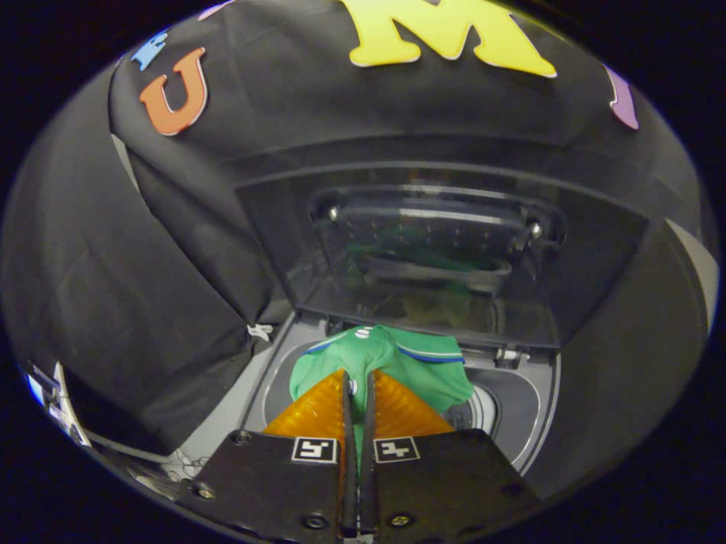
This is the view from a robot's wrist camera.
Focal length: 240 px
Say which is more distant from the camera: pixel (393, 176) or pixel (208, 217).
Pixel (208, 217).
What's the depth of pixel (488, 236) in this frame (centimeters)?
16.5 centimetres.
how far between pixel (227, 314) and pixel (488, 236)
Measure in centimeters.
108.7 centimetres.
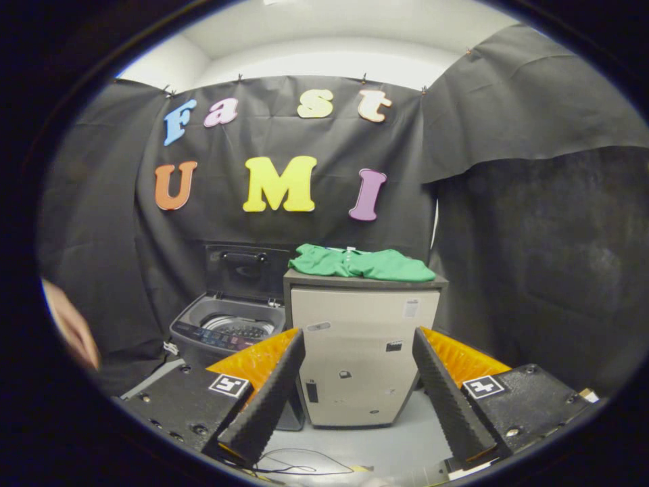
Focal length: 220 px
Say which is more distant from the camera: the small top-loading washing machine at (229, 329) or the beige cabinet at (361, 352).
The small top-loading washing machine.
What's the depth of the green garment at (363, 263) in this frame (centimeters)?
53.1 centimetres.
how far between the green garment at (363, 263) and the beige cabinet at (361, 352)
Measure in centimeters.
28.0 centimetres.
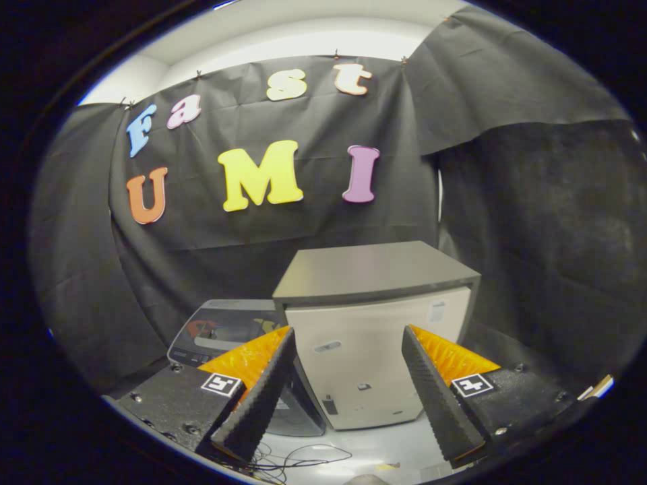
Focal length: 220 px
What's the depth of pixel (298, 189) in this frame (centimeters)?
43.8 centimetres.
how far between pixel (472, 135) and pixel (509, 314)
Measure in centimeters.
61.3 centimetres.
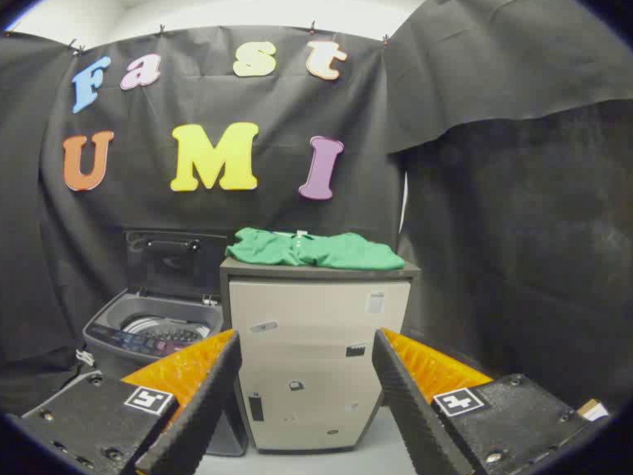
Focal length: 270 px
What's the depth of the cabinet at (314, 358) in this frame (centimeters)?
53.5 centimetres.
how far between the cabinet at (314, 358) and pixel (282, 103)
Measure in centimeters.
103.3 centimetres.
